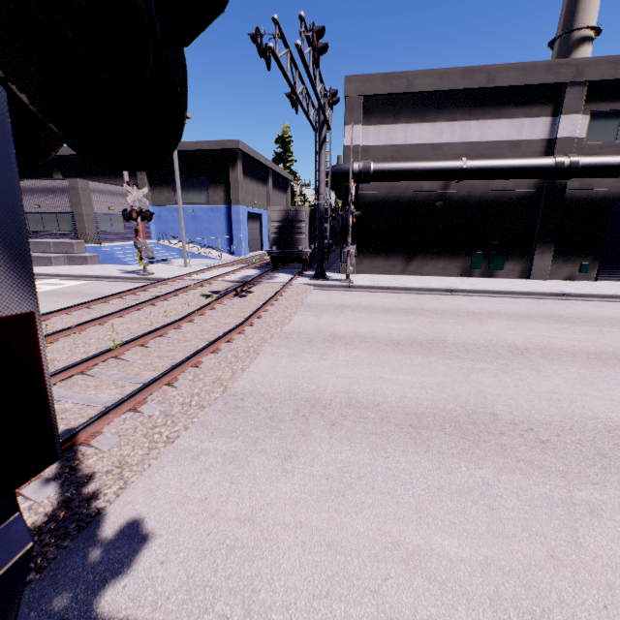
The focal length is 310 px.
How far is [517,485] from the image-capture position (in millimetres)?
3971

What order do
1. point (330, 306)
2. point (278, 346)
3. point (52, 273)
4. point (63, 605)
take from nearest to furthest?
point (63, 605), point (278, 346), point (330, 306), point (52, 273)

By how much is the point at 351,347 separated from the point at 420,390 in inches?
102

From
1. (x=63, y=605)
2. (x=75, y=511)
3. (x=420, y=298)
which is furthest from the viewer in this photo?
(x=420, y=298)

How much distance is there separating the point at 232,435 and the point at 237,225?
94.5 feet

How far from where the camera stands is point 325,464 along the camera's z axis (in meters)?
4.30

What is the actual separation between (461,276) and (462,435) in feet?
52.6

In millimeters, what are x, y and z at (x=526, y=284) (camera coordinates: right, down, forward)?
(11633, -1379, 16656)

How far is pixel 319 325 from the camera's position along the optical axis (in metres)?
10.3

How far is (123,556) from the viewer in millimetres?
3094

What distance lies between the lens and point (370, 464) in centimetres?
431

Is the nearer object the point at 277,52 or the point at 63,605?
the point at 63,605

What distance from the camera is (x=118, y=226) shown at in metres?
28.8

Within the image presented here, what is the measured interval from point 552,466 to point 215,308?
10.4 metres

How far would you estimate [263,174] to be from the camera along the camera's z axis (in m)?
38.0

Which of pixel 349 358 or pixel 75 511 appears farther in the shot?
pixel 349 358

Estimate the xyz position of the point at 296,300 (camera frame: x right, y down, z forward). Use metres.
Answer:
(-0.57, -0.40, 13.41)

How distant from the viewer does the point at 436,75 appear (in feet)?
53.4

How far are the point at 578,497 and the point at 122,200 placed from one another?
115 ft

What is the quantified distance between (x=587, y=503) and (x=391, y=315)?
8177mm

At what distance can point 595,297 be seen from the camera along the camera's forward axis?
14.4 m

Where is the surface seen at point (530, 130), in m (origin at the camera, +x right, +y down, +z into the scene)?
(11.66, -9.51, 16.41)

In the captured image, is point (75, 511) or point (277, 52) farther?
point (277, 52)
